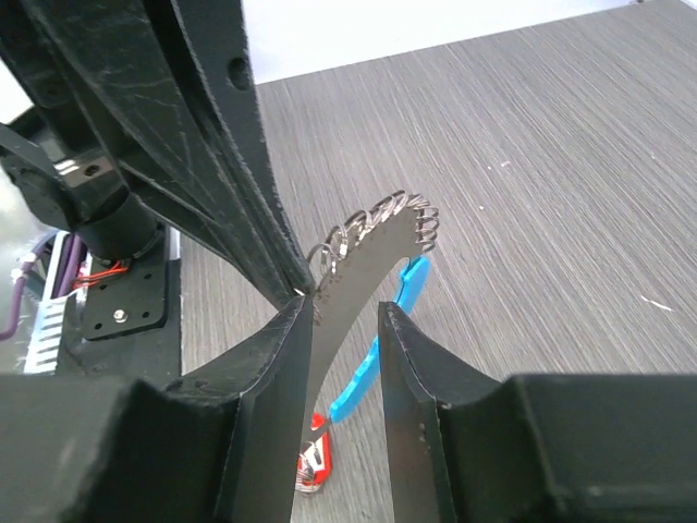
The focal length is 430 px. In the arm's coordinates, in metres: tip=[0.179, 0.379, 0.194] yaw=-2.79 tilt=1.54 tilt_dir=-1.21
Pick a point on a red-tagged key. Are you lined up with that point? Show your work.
Red-tagged key: pixel (316, 460)
Going straight down, the gripper lands at: (364, 448)
Error right in the picture ~ -0.032 m
Error up in the picture ~ -0.009 m
Picture right, in the arm's axes = (cos(yaw), sin(yaw)) = (cos(-2.79), sin(-2.79)) = (-0.939, -0.344)
Picture up, in the arm's axes = (-sin(yaw), cos(yaw)) = (0.344, -0.939)
Move = error right * picture right + error up * picture up = -0.032 * (-0.939, -0.344) + (-0.009) * (0.344, -0.939) = (0.027, 0.019) m
New position = tip + move = (0.179, 0.379) + (0.027, 0.019) = (0.206, 0.398) m
Length of the move = sqrt(0.027**2 + 0.019**2) = 0.033 m
Lined up (within 0.02 m)? 0.033 >= 0.02, so no
